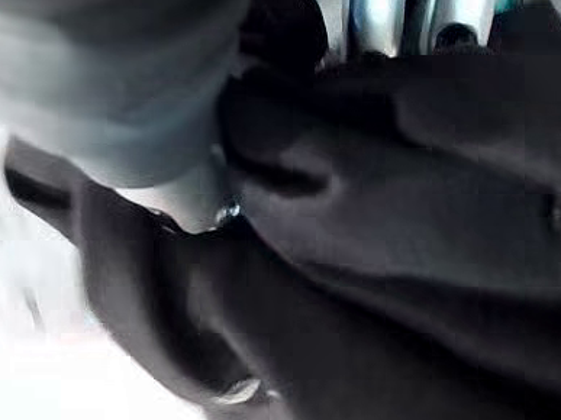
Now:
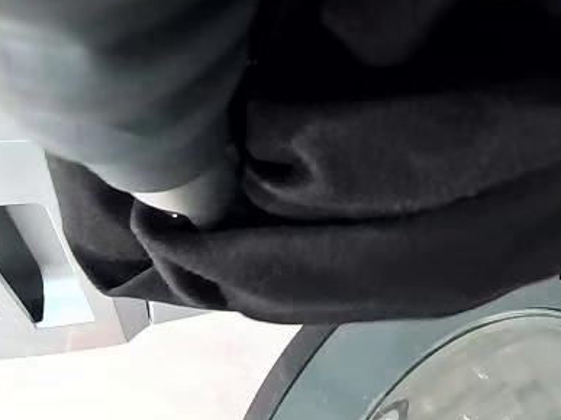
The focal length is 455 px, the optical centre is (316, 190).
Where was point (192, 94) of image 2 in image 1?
on the gripper
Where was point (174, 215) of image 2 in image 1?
on the gripper
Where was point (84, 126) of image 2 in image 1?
on the gripper
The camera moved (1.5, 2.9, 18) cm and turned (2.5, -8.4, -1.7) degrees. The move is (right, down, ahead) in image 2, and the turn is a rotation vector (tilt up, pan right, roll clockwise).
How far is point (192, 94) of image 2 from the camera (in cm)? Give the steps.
Same point in image 1: it moves with the camera, so can't triangulate
Depth by eye ≈ 6.7 cm
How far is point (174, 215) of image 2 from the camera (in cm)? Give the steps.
Same point in image 1: it moves with the camera, so can't triangulate
Depth by eye ≈ 9.2 cm
